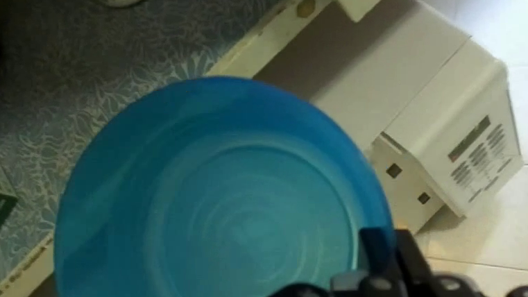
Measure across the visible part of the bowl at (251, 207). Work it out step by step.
Real span ≈ 10.8 cm
Edge pixels: (55, 276), (352, 141)
Span in the image = √((352 − 55)² + (276 − 141)²) = 326 px
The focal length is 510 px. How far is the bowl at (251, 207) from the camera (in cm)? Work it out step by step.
Depth = focal length × real span ÷ span in the image = 510 × 10.8 ÷ 326 = 16.9 cm
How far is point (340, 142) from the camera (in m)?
0.16
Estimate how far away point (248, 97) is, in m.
0.16
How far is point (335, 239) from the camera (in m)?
0.18
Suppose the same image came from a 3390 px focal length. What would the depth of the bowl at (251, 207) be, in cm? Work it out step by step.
Depth = focal length × real span ÷ span in the image = 3390 × 10.8 ÷ 326 = 112.3 cm
